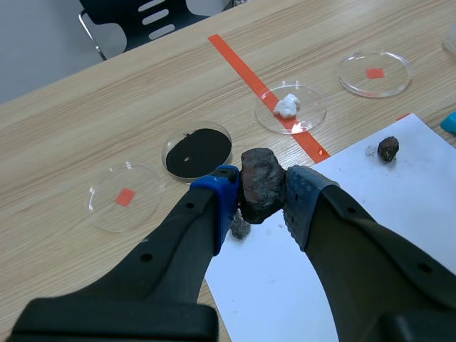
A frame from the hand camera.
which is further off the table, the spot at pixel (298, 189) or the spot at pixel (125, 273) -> The spot at pixel (125, 273).
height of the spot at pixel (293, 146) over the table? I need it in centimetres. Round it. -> 0 centimeters.
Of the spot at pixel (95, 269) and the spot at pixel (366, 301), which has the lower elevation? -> The spot at pixel (95, 269).
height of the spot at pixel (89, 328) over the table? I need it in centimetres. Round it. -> 21 centimeters.
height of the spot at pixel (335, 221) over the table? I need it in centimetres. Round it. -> 17 centimeters.
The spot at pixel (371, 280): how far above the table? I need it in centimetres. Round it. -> 17 centimeters.
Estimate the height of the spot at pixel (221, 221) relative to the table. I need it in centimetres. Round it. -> 16 centimeters.
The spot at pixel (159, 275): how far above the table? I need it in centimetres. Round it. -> 19 centimeters.
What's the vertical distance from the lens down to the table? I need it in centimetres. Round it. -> 26 centimeters.
